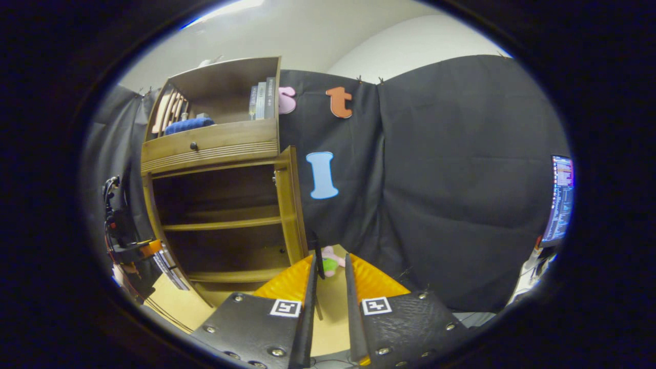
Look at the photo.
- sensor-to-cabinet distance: 67.8 centimeters
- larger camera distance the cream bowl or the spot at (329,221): not in view
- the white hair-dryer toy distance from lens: white hair-dryer toy not visible
